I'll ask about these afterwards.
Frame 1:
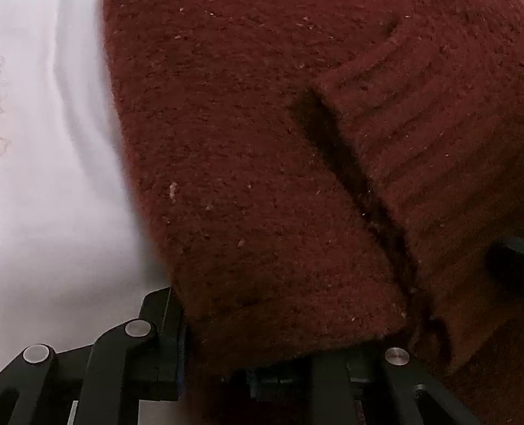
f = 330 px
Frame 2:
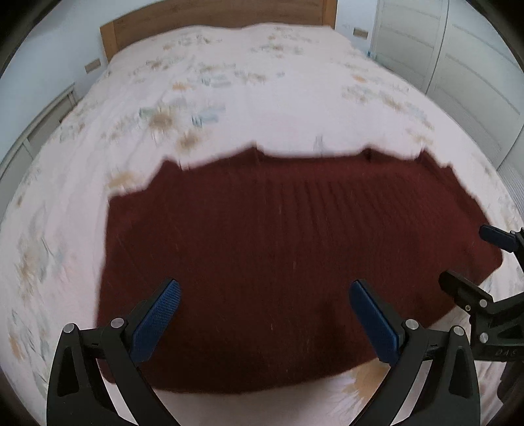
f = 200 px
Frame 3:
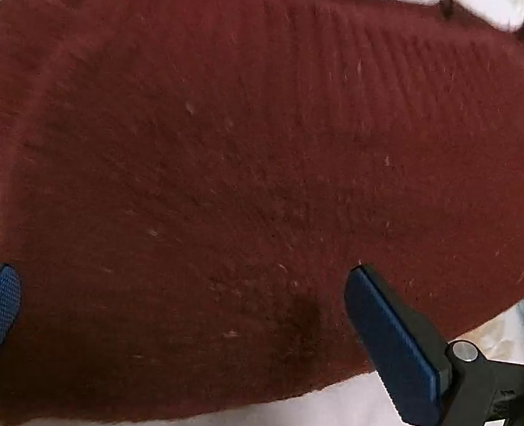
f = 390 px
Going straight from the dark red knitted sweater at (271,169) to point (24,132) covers 4.0 in.
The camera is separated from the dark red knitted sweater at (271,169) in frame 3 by 6.2 in.
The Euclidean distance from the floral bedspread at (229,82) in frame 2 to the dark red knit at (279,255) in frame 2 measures 18.5 in.
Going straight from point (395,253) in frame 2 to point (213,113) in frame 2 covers 13.8 in.
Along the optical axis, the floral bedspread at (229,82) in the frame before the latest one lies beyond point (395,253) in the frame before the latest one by 10.1 in.
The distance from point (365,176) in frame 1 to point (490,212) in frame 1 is 2.0 in.
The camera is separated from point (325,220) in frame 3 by 6.3 in.
